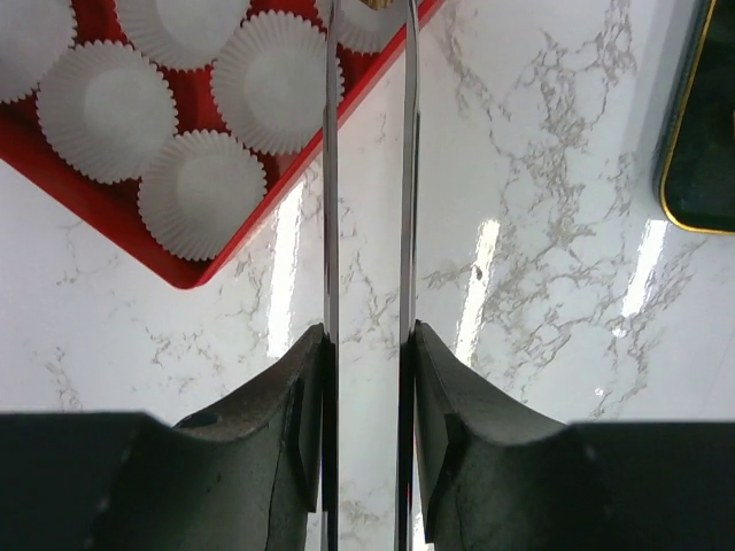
the spot at (685, 184) distance from viewpoint ... 11.7 in
distance from camera to the spot at (210, 184) ... 11.5 in
the spot at (175, 38) camera range ... 9.6 in
closest between the spot at (388, 457) and the spot at (74, 238) ... The spot at (74, 238)
the spot at (380, 378) distance to camera ... 13.4 in
camera depth of the spot at (631, 199) ... 12.0 in
measured distance the spot at (175, 38) to the spot at (631, 199) ... 11.8 in
